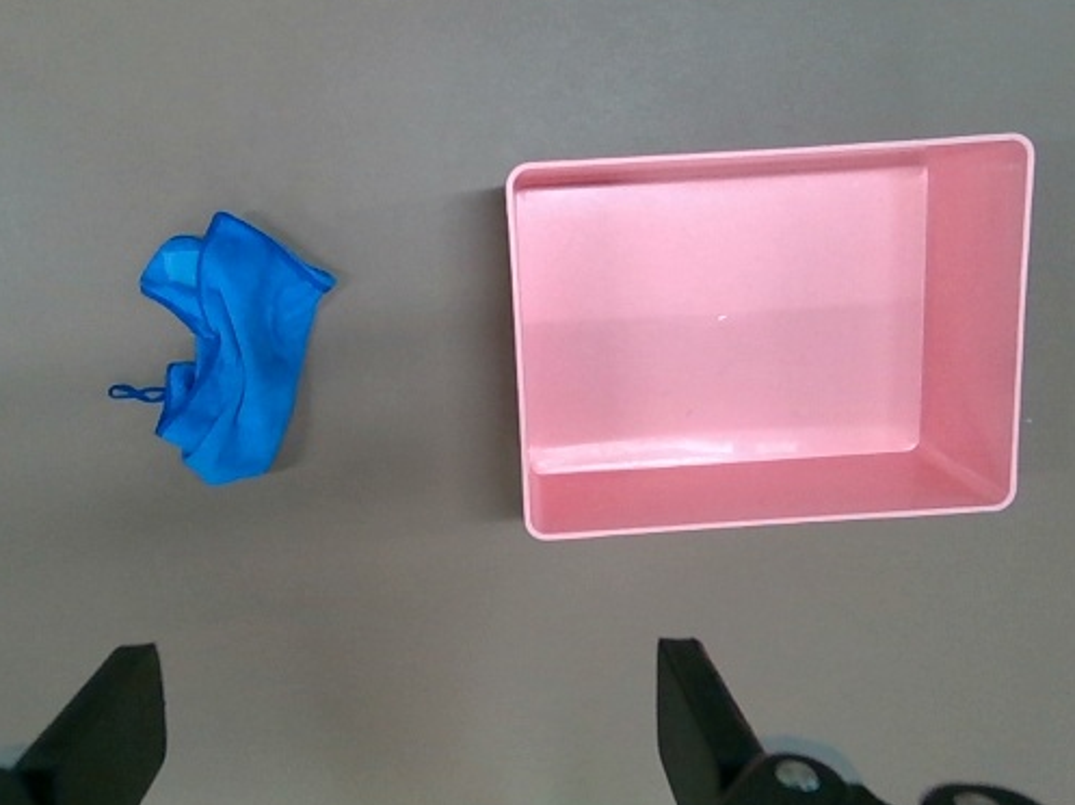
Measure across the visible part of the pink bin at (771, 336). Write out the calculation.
Physical span ≈ 32.7 cm
Opposite edges: (517, 352), (1022, 322)
Span in the image = √((1022 − 517)² + (352 − 322)²) = 506 px
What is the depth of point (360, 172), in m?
0.602
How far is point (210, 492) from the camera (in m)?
0.647
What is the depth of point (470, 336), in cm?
62.2
